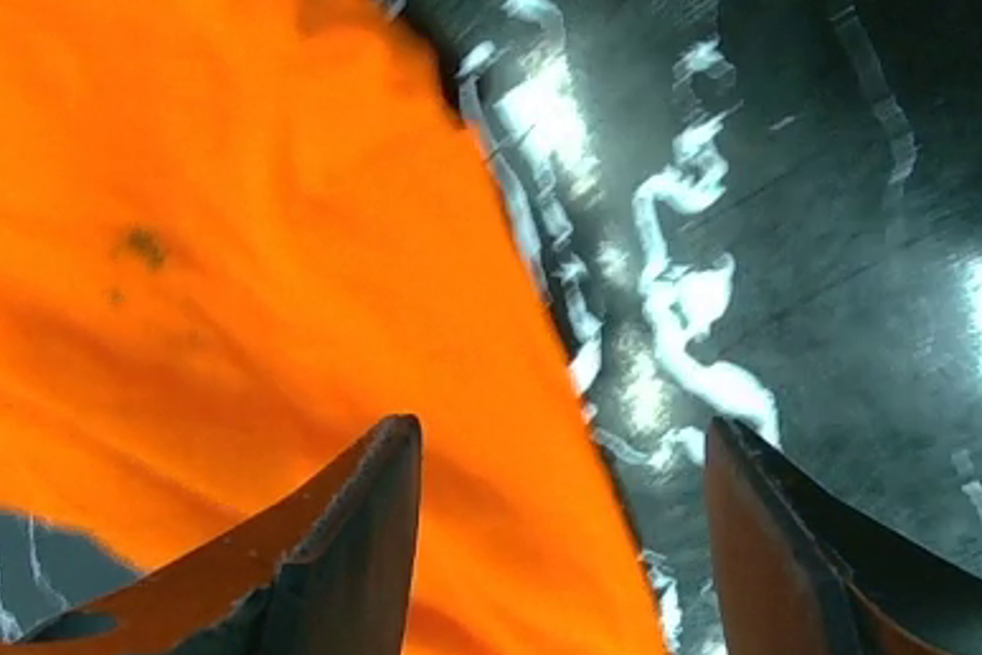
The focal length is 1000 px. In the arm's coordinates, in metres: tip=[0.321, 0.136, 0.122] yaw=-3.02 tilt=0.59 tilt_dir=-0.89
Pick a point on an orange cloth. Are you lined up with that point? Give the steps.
Orange cloth: at (107, 163)
Where the gripper would land: (714, 232)
Gap right in the picture: about -0.162 m
Gap up in the picture: about 0.012 m
Picture right, in the arm's axes = (cos(yaw), sin(yaw)) = (cos(-3.02), sin(-3.02)) = (-0.993, -0.121)
Picture up, in the arm's axes = (-sin(yaw), cos(yaw)) = (0.121, -0.993)
Move = gap right * picture right + gap up * picture up = -0.162 * (-0.993, -0.121) + 0.012 * (0.121, -0.993) = (0.162, 0.008) m
Goal = tip + move = (0.321, 0.136) + (0.162, 0.008) = (0.483, 0.144) m
Length of the move = sqrt(0.162^2 + 0.008^2) = 0.162 m
Lined up (within 0.02 m)? 0.162 >= 0.02, so no
